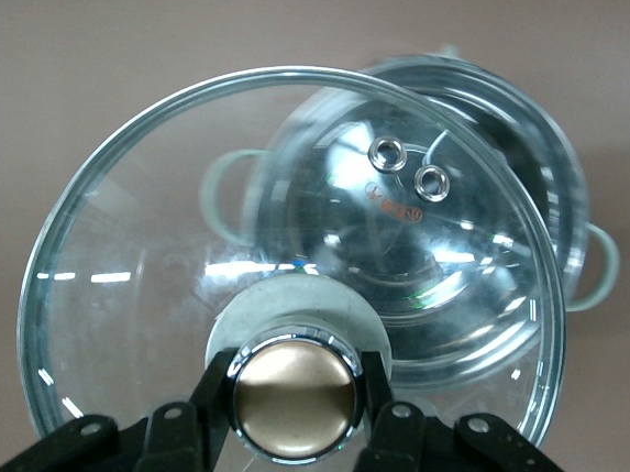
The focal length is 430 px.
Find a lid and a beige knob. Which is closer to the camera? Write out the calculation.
Lid: pixel (446, 234), depth ≈ 20.4 cm
Beige knob: pixel (295, 388), depth ≈ 13.3 cm
Compare the depths: 13.3 < 20.4
Answer: beige knob
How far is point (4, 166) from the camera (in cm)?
42.4
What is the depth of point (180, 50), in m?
0.409
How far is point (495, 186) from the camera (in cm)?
19.3
